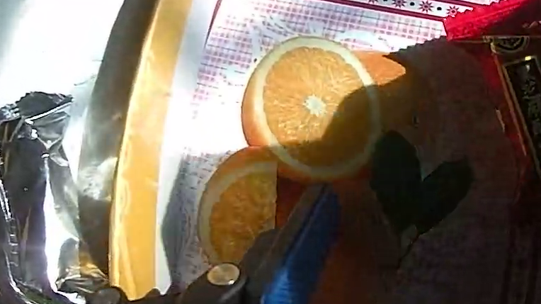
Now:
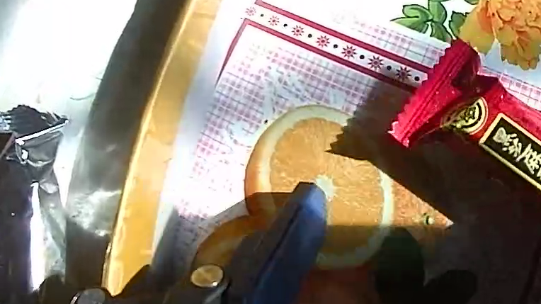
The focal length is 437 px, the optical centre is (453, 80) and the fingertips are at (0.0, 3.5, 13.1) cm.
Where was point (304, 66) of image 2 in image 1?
[283, 8]
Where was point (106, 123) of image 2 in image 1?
[108, 98]
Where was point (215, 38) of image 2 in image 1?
[200, 1]
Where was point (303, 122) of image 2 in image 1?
[288, 53]
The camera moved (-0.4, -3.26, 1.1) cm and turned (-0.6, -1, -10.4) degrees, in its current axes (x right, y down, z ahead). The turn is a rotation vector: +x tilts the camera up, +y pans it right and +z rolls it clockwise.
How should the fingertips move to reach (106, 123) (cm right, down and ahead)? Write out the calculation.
Match in image 1: (108, 98)
Lens distortion: too large to triangulate
Depth ≈ 11.3 cm
Right of the camera ≈ -11.8 cm
Down from the camera ≈ 1.5 cm
From the fingertips = (right, down, depth) - fingertips = (-11.8, 1.5, 11.3) - (0.0, 3.5, 13.1) = (-11.8, -2.0, -1.8) cm
Between the fingers? no
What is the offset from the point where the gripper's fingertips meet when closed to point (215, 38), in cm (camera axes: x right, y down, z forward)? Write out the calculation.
Match in image 1: (200, 1)
Lens distortion: too large to triangulate
Depth ≈ 11.8 cm
Right of the camera ≈ -7.2 cm
Down from the camera ≈ -1.3 cm
From the fingertips = (right, down, depth) - fingertips = (-7.2, -1.3, 11.8) - (0.0, 3.5, 13.1) = (-7.2, -4.8, -1.3) cm
Between the fingers? no
